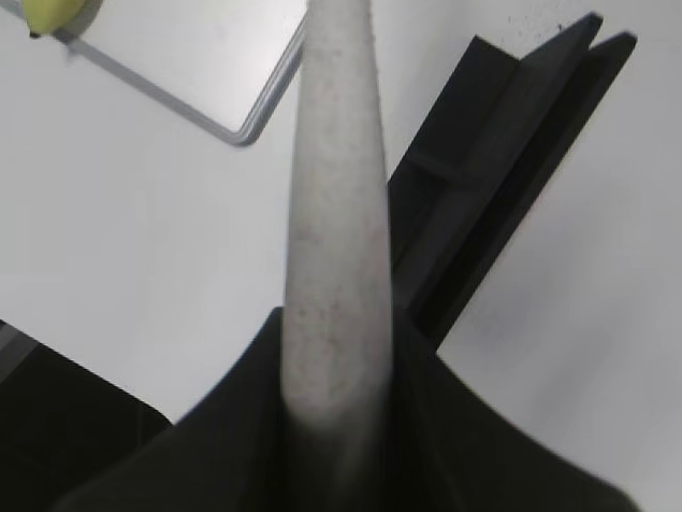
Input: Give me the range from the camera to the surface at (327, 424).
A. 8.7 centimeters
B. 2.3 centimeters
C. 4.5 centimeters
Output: A.
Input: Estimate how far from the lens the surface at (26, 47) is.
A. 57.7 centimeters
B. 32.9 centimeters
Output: B.
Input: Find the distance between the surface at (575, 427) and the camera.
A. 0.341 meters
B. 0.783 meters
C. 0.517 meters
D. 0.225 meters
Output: A.
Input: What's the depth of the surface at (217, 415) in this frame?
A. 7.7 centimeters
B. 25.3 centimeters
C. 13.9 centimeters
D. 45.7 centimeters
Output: A.
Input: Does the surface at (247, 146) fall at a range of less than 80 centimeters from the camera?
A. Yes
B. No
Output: A.
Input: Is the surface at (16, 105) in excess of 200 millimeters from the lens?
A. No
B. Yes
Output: B.
